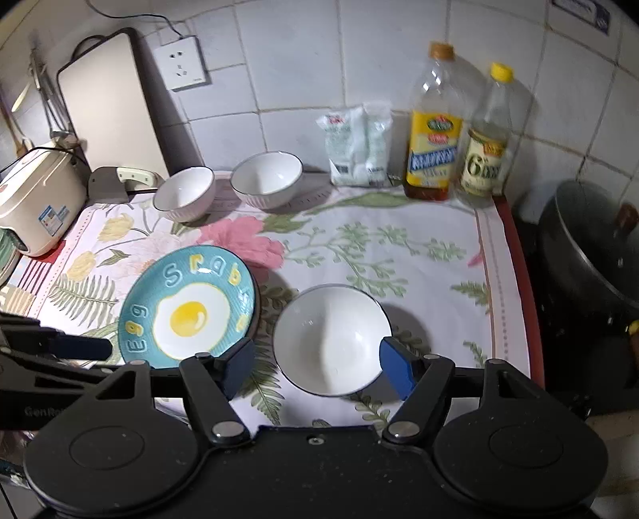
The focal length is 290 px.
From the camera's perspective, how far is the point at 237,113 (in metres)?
0.46

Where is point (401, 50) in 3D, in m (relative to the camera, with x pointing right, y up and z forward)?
(0.123, 0.321, 0.318)

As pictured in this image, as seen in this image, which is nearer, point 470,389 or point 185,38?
point 470,389

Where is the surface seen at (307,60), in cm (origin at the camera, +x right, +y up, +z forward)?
(-1.2, 32.6, 36.1)

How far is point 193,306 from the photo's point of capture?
36.4 cm

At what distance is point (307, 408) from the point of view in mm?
302

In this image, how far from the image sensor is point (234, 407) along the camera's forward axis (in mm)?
308

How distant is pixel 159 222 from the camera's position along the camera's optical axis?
50.6 centimetres

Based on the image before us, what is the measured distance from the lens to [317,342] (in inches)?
13.14

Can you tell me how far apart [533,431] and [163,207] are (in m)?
0.56

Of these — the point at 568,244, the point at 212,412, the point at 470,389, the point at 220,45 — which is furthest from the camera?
the point at 220,45

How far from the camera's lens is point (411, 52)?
1.038 feet

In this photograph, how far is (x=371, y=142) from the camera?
0.43 meters

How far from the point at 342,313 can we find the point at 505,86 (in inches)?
15.16

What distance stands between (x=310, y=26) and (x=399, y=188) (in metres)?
0.31

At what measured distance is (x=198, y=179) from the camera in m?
0.50

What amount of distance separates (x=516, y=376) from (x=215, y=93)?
1.813ft

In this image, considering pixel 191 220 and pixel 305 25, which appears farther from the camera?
pixel 191 220

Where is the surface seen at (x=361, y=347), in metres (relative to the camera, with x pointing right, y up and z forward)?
(0.052, -0.078, 0.324)

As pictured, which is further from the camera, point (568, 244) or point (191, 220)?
point (191, 220)

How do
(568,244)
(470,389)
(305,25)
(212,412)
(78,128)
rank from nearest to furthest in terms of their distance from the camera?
(212,412), (470,389), (568,244), (305,25), (78,128)

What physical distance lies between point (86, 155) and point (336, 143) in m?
0.60

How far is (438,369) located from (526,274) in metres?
0.39
